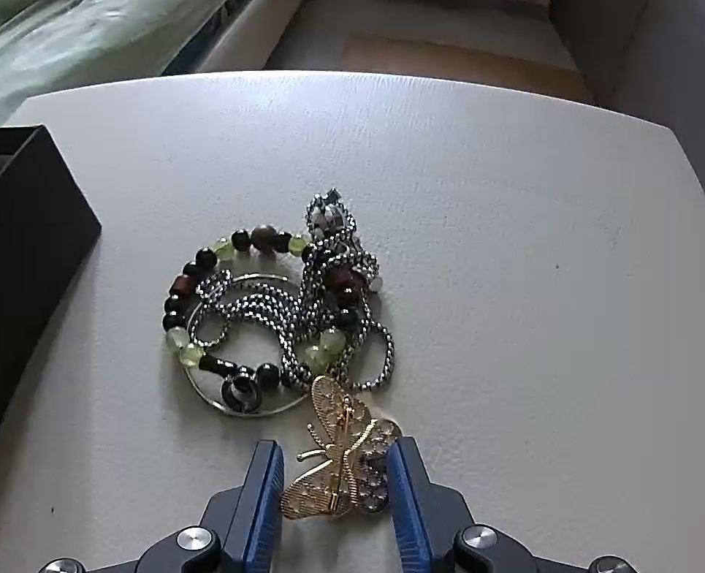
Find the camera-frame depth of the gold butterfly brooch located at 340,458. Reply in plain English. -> Approximately 11.5 cm.
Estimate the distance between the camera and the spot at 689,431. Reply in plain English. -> Maybe 11.8 cm.
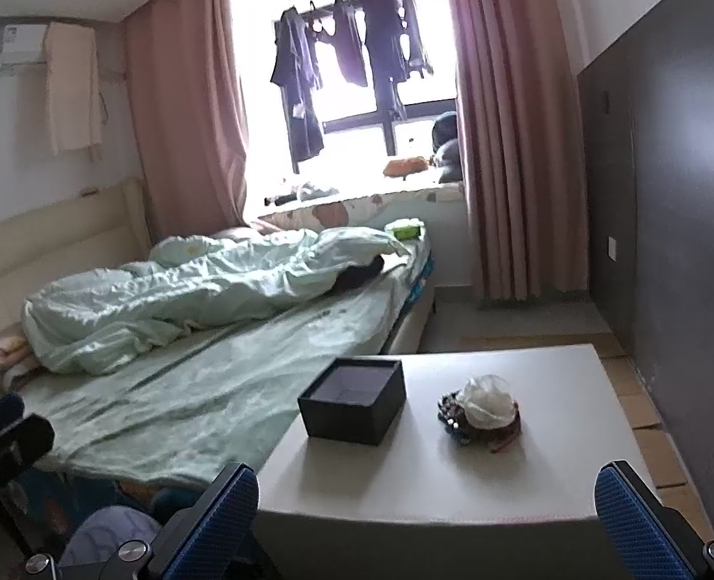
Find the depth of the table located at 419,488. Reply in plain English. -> Approximately 36.0 cm.
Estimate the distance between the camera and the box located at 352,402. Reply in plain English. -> Maybe 44.1 cm.
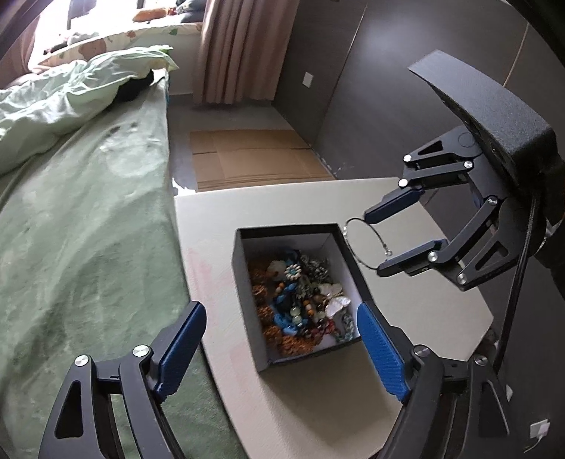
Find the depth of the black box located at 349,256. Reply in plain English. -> Approximately 20.9 cm.
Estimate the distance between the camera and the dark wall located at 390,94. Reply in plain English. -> Maybe 73.3 cm.
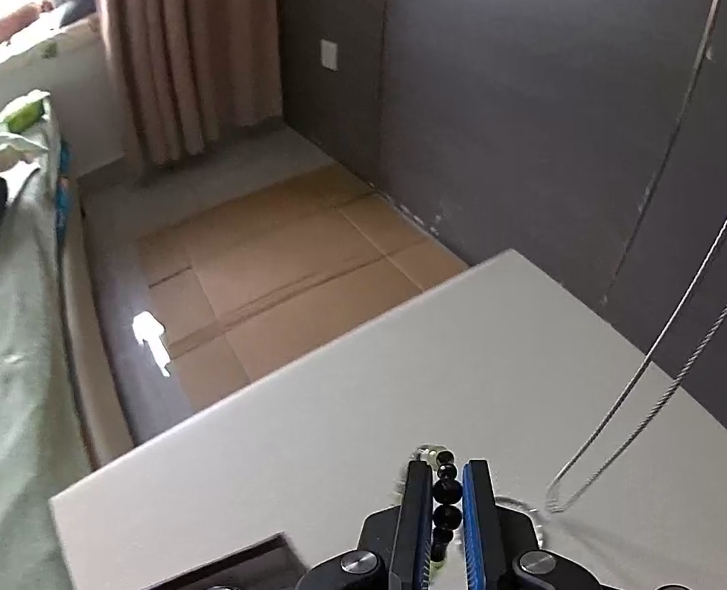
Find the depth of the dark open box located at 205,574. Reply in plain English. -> Approximately 16.9 cm.
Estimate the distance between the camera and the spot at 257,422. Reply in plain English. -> Maybe 28.4 cm.
